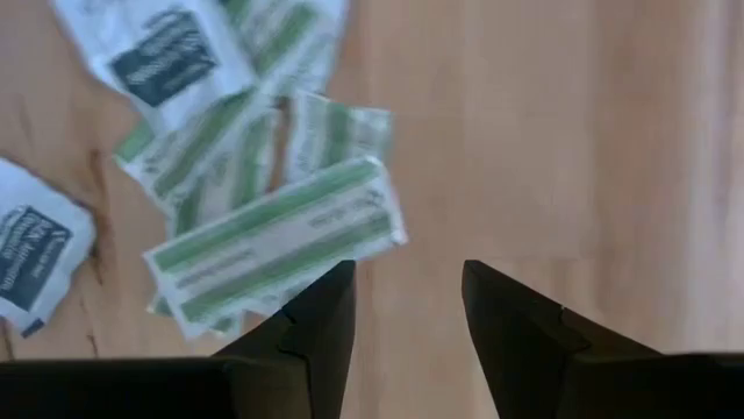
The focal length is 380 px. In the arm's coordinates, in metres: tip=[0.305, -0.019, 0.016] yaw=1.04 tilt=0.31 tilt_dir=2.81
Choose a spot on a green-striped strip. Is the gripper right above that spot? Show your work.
Green-striped strip: pixel (141, 137)
Spot straight below the gripper: (413, 256)
Offset right in the picture ≈ -0.097 m
Offset up in the picture ≈ 0.043 m
Picture right, in the arm's axes = (cos(yaw), sin(yaw)) = (cos(1.04), sin(1.04)) = (0.506, 0.862)
Picture up, in the arm's axes = (-sin(yaw), cos(yaw)) = (-0.862, 0.506)
Move = offset right × picture right + offset up × picture up = -0.097 × (0.506, 0.862) + 0.043 × (-0.862, 0.506) = (-0.086, -0.062) m
Goal = tip + move = (0.305, -0.019) + (-0.086, -0.062) = (0.219, -0.081) m
Distance to move = √((-0.086)² + (-0.062)²) = 0.106 m
Lined up (within 0.02 m)? 0.106 ≥ 0.02, so no
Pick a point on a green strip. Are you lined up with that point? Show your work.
Green strip: pixel (331, 246)
Spot straight below the gripper: (413, 256)
Offset right in the picture ≈ -0.029 m
Offset up in the picture ≈ 0.004 m
Picture right, in the arm's axes = (cos(yaw), sin(yaw)) = (cos(1.04), sin(1.04)) = (0.506, 0.862)
Picture up, in the arm's axes = (-sin(yaw), cos(yaw)) = (-0.862, 0.506)
Move = offset right × picture right + offset up × picture up = -0.029 × (0.506, 0.862) + 0.004 × (-0.862, 0.506) = (-0.018, -0.023) m
Goal = tip + move = (0.305, -0.019) + (-0.018, -0.023) = (0.287, -0.042) m
Distance to move = √((-0.018)² + (-0.023)²) = 0.029 m
Lined up (within 0.02 m)? 0.029 ≥ 0.02, so no
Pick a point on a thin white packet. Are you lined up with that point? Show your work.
Thin white packet: pixel (48, 231)
Spot straight below the gripper: (413, 256)
Offset right in the picture ≈ -0.135 m
Offset up in the picture ≈ 0.008 m
Picture right, in the arm's axes = (cos(yaw), sin(yaw)) = (cos(1.04), sin(1.04)) = (0.506, 0.862)
Picture up, in the arm's axes = (-sin(yaw), cos(yaw)) = (-0.862, 0.506)
Move = offset right × picture right + offset up × picture up = -0.135 × (0.506, 0.862) + 0.008 × (-0.862, 0.506) = (-0.075, -0.112) m
Goal = tip + move = (0.305, -0.019) + (-0.075, -0.112) = (0.230, -0.131) m
Distance to move = √((-0.075)² + (-0.112)²) = 0.135 m
Lined up (within 0.02 m)? 0.135 ≥ 0.02, so no
